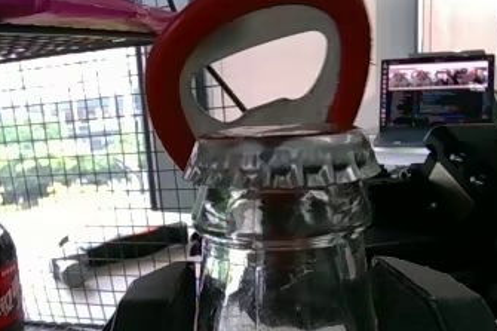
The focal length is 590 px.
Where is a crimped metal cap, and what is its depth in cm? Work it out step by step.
Position in the image: (278, 155)
Endpoints: (190, 160), (372, 153)
Size in pixels = sqrt((372 - 190)^2 + (160 - 153)^2) = 182 px
Actual size: about 2.9 cm
Distance from the camera = focal length * actual size / size in pixels = 590 * 2.9 / 182 = 9.4 cm
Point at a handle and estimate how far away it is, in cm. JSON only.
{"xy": [273, 2], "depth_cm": 10.0}
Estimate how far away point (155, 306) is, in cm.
8.7
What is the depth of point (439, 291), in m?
0.087
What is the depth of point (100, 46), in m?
0.364
